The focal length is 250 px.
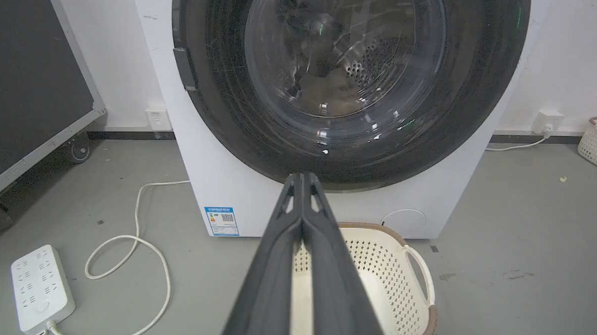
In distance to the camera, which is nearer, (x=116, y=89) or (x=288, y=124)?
(x=288, y=124)

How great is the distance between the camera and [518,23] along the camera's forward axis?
11.46 inches

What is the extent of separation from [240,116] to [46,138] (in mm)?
857

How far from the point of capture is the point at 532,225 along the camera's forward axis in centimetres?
70.2

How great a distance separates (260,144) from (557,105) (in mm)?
1298

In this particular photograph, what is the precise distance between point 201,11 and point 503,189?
1037 mm

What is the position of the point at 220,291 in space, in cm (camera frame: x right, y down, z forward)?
(-18.2, 29.0, 57.3)

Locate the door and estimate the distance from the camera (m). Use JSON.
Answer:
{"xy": [347, 71], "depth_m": 0.431}

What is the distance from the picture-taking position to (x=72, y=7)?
83.9cm

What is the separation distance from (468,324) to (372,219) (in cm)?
29.5

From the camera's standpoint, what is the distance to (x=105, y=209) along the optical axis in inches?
31.50

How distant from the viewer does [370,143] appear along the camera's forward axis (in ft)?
1.431

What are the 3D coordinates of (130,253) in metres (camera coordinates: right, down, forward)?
(-0.454, 0.233, 0.663)

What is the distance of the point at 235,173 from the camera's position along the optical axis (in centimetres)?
52.6

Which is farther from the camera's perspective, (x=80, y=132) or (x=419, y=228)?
(x=80, y=132)

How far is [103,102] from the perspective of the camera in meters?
1.062

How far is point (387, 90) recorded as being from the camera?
439 mm

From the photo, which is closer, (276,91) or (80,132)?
(276,91)
